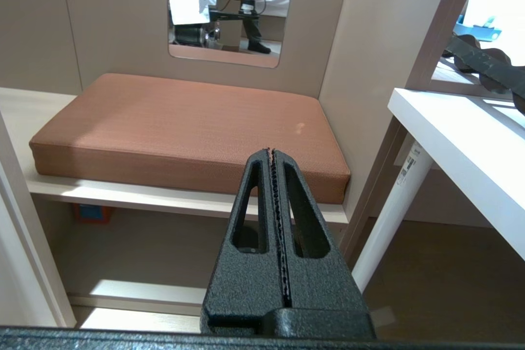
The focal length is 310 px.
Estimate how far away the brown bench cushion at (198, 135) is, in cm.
70.5
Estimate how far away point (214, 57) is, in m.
0.960
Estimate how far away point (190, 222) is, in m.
1.087
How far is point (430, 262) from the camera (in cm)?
116.3
